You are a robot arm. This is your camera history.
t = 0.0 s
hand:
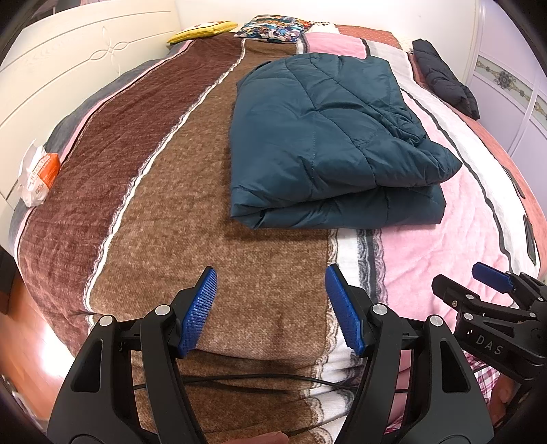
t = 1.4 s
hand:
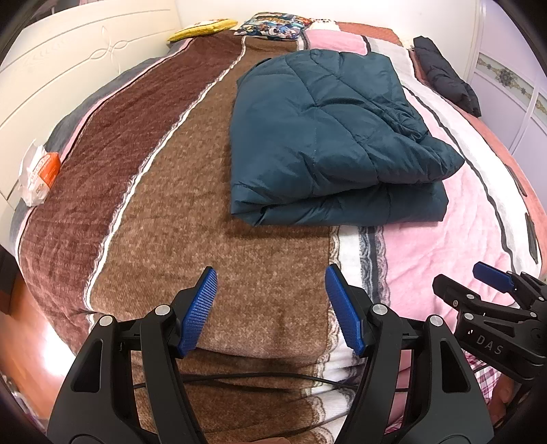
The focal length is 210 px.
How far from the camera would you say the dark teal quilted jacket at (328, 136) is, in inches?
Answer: 7.4 in
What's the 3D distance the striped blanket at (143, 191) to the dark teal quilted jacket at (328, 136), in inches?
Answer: 10.1 in
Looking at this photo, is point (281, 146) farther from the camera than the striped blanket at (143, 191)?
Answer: Nope
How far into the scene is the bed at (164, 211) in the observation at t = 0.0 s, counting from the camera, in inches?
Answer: 9.9 in
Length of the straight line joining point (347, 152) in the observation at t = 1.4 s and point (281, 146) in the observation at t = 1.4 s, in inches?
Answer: 2.5 in
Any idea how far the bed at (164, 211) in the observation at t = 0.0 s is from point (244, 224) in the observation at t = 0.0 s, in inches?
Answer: 4.5 in
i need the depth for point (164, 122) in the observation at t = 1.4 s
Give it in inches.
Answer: 14.6 in
